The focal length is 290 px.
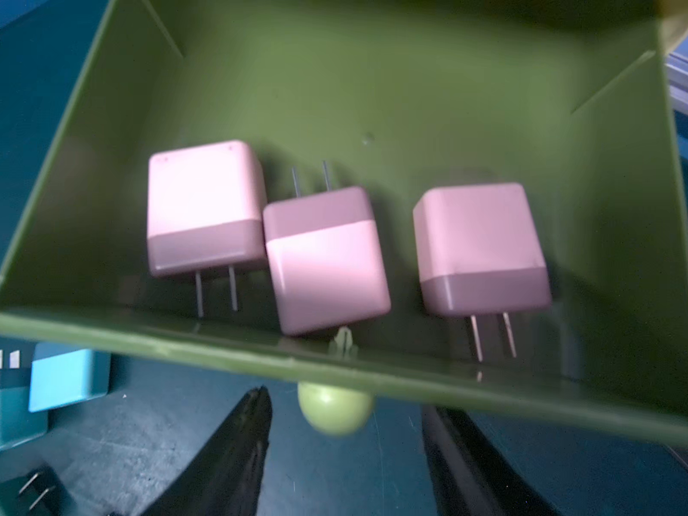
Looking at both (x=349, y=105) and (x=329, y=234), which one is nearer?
(x=329, y=234)

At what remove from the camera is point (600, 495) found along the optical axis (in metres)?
0.228

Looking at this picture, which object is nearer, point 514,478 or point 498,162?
point 514,478

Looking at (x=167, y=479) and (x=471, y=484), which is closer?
(x=471, y=484)

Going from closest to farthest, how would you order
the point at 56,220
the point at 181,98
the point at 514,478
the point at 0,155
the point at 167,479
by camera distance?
the point at 514,478
the point at 56,220
the point at 181,98
the point at 167,479
the point at 0,155

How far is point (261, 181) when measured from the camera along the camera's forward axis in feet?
0.360

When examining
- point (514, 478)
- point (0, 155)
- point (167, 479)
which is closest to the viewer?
point (514, 478)

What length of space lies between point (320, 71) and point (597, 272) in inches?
5.59

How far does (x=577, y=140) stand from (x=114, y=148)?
18.6 centimetres

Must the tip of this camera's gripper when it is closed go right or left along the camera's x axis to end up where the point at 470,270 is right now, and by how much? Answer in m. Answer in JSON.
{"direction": "right", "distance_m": 0.040}

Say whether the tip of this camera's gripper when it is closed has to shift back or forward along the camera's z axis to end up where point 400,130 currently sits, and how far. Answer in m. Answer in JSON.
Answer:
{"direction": "forward", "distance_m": 0.040}

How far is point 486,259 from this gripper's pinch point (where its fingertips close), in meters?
0.067

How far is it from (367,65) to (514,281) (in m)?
0.114

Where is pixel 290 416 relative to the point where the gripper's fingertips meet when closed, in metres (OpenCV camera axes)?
(-0.046, 0.069, 0.137)

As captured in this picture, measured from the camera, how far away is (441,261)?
0.332 feet

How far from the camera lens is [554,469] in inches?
9.15

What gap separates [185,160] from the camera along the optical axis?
10.2 cm

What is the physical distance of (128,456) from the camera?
0.216 m

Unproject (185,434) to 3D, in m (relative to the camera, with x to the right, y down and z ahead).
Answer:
(-0.123, 0.127, 0.223)

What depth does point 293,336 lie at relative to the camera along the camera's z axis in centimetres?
9.1

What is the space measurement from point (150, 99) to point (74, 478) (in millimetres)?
258

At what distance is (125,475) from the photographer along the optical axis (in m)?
0.212

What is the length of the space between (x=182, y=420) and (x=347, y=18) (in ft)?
0.907

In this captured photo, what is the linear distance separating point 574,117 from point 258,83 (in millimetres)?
142

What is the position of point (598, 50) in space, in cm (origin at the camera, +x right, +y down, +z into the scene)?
(10.3, -7.9, 11.8)

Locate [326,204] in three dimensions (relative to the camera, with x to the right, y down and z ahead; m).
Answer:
(-0.006, -0.017, 0.100)

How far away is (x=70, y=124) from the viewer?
0.089m
